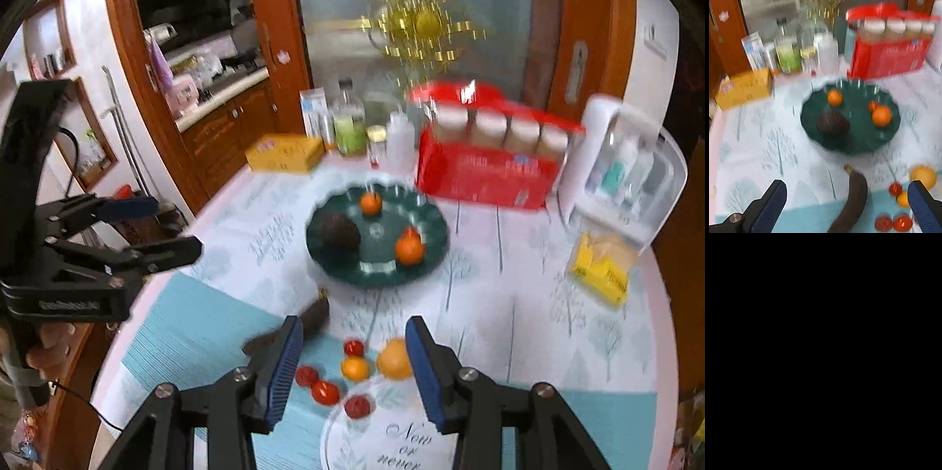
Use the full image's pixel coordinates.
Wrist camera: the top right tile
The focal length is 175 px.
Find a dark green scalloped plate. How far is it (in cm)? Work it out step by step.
Pixel: (854, 142)
Endpoints: (801, 106), (898, 127)
Size in the image = √((898 - 801)² + (127 - 106)²) = 99 px
True size ≈ 23.7 cm
Distance = focal length · true size / size in the image = 175 · 23.7 / 99 = 41.9 cm
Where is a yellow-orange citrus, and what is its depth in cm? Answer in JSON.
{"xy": [923, 176], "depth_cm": 29.4}
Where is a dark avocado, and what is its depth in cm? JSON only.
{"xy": [832, 122], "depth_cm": 35.5}
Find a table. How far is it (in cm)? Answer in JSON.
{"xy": [766, 140], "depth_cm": 39.0}
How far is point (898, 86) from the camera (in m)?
0.505
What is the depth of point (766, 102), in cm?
46.5
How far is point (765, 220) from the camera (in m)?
0.078
